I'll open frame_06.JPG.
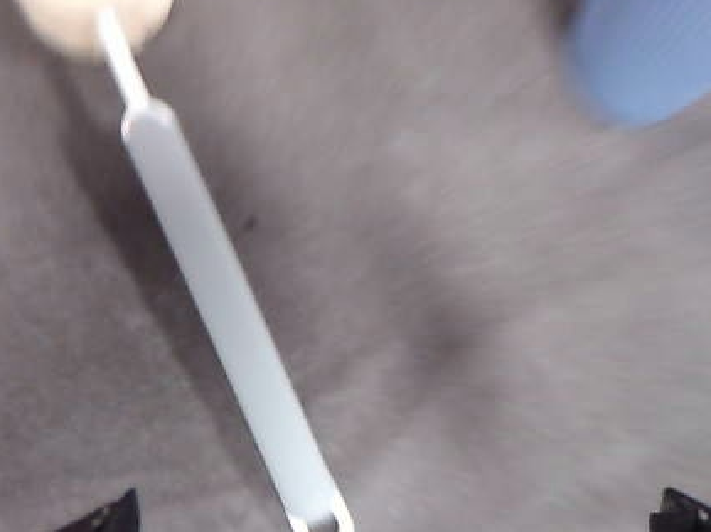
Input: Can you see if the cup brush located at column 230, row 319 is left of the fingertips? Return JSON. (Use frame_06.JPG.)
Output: {"value": true}
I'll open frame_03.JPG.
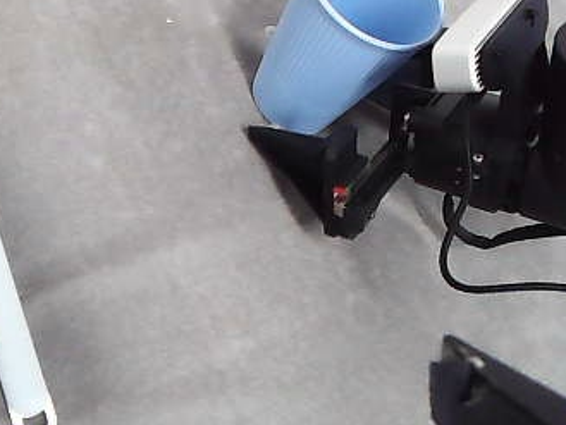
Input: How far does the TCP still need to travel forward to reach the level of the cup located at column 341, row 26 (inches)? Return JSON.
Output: {"value_in": 11.2}
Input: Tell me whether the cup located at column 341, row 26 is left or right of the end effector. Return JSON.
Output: {"value": "right"}
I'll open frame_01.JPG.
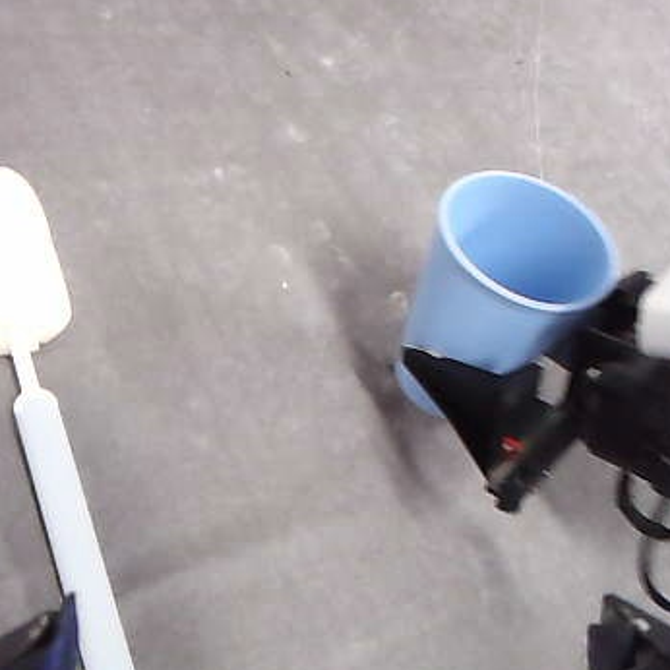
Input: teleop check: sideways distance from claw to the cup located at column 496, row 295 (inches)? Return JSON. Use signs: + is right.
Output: {"right_in": 2.6}
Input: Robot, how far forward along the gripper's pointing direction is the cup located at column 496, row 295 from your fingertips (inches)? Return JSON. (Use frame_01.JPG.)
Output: {"value_in": 10.0}
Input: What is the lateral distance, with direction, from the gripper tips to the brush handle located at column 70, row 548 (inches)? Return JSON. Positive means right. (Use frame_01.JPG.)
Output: {"right_in": -4.4}
